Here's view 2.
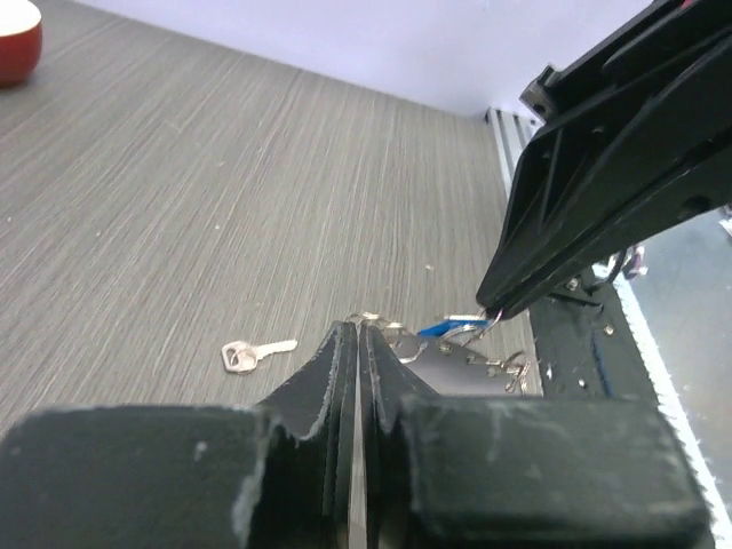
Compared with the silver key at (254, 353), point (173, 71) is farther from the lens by 24 centimeters.
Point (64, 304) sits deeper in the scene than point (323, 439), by 26 centimeters.
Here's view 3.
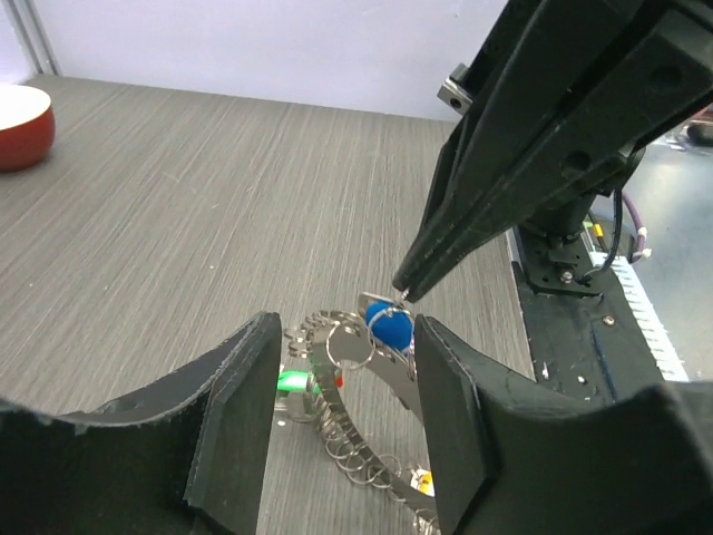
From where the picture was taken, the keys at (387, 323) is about 19 centimeters away.
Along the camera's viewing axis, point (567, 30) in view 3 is 12 centimeters out.
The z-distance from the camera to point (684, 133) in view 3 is 68 centimeters.
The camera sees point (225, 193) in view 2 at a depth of 42 centimeters.
